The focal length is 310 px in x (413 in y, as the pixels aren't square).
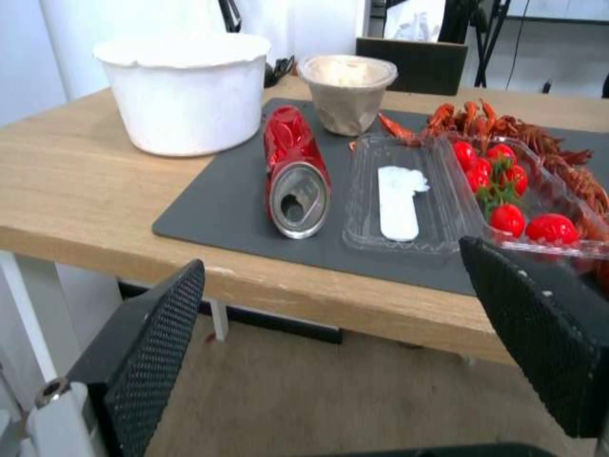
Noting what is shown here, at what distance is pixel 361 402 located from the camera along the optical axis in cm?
101.6

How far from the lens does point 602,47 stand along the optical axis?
2.119 meters

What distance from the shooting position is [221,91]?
37.3cm

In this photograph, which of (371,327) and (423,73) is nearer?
(371,327)

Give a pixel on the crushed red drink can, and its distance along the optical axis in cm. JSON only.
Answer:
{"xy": [293, 171], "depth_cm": 26.2}

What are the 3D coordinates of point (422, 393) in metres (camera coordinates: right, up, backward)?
(0.407, -0.418, -1.041)

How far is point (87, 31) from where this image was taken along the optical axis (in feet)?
2.893

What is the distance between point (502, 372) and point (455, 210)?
109.4 cm

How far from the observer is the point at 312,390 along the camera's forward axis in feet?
3.411

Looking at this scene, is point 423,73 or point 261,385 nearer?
point 423,73

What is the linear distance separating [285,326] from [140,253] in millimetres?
977

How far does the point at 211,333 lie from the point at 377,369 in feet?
2.077

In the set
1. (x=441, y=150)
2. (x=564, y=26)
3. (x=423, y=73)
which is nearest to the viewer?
(x=441, y=150)

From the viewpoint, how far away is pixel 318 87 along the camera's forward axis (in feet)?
1.322

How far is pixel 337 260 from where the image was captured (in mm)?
262

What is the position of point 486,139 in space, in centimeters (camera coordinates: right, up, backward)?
(23.5, 8.6, -39.2)

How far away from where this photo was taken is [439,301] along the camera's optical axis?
231mm

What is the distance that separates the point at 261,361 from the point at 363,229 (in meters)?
0.923
